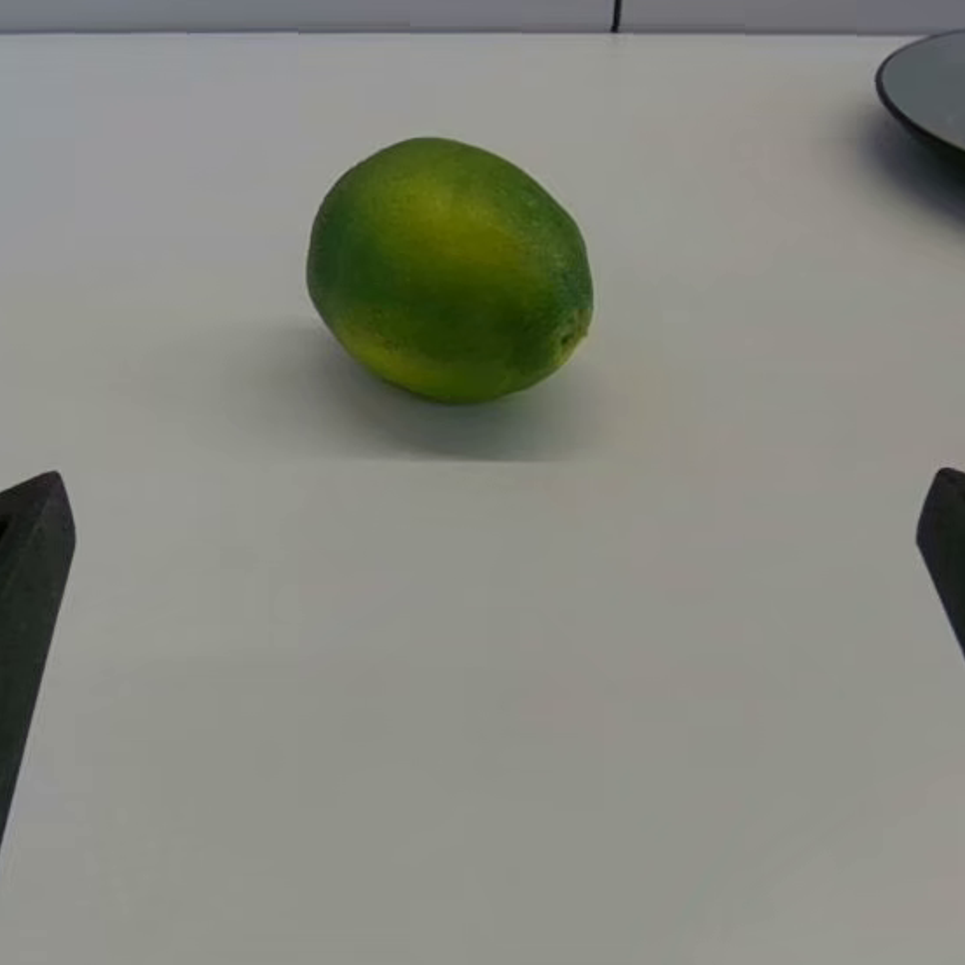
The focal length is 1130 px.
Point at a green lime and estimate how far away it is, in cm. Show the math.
Position in the image: (447, 266)
Edge pixels: (337, 180), (560, 367)
Apparent span = √((560 - 337)² + (367 - 180)²) = 291 px
True span ≈ 7.6 cm
Depth = focal length · true span / apparent span = 1130 · 7.6 / 291 = 29.5 cm
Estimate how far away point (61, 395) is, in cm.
32.8
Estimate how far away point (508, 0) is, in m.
0.58
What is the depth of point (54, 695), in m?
0.24
